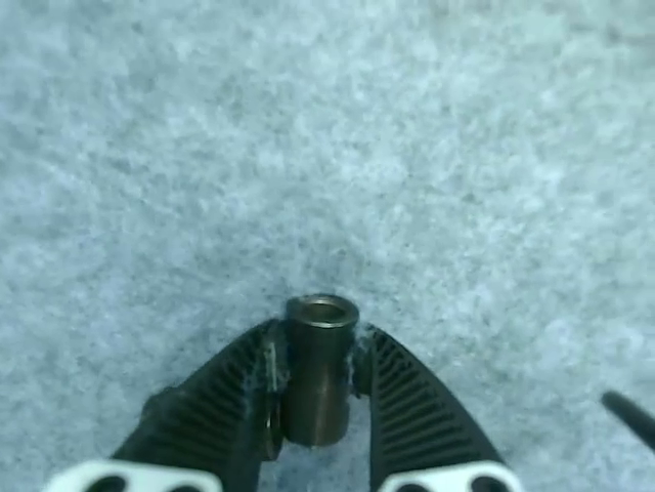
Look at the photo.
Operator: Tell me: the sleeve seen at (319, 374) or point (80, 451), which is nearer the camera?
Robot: The sleeve seen at (319, 374)
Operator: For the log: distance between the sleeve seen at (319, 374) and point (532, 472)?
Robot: 7.2 cm
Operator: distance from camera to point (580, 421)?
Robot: 12.4 cm
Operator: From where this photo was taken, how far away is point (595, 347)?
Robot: 11.8 cm
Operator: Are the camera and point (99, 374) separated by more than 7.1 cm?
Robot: Yes
